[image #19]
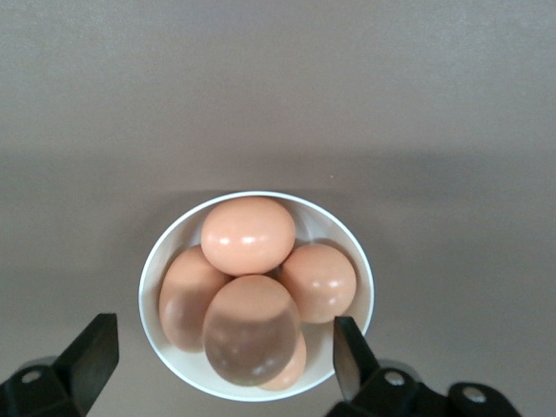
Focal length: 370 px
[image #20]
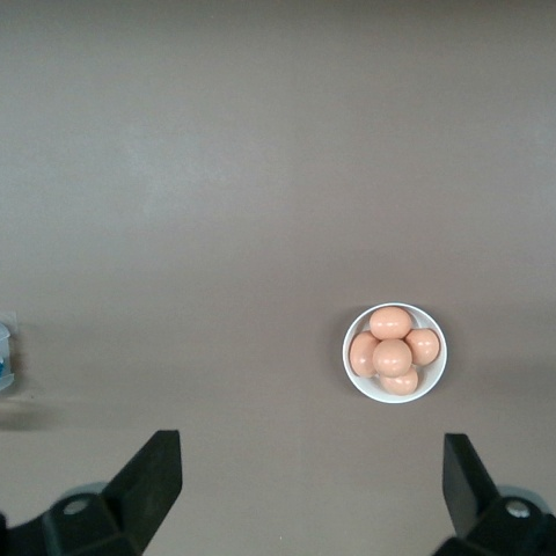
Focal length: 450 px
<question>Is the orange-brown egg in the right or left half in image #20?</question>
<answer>right</answer>
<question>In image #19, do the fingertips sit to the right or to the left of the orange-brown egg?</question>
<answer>right</answer>
